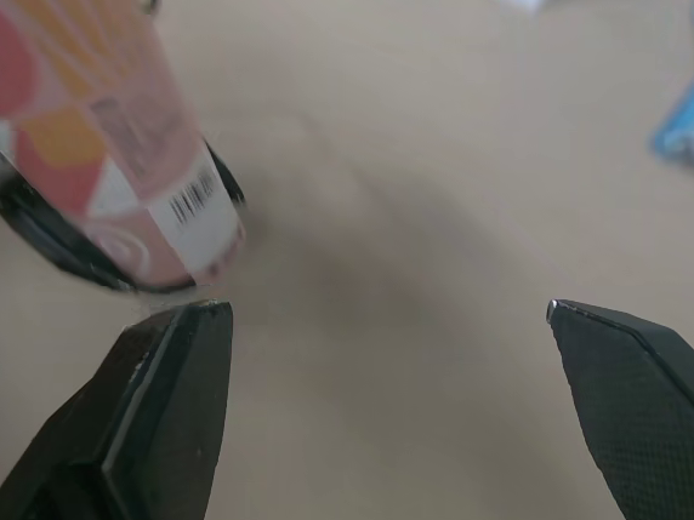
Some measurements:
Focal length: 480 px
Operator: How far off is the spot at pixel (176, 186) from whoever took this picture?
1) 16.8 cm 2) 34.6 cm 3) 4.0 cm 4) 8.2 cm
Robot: 1
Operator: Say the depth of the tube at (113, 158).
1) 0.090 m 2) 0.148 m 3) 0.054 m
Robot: 2
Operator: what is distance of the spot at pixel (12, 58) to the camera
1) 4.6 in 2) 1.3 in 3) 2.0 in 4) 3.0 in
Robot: 1
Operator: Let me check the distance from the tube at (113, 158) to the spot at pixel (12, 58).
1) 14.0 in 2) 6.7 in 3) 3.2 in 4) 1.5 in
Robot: 4
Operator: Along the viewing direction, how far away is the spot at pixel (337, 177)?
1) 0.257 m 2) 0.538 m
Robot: 1
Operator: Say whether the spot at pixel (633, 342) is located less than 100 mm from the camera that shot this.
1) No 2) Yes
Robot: 2
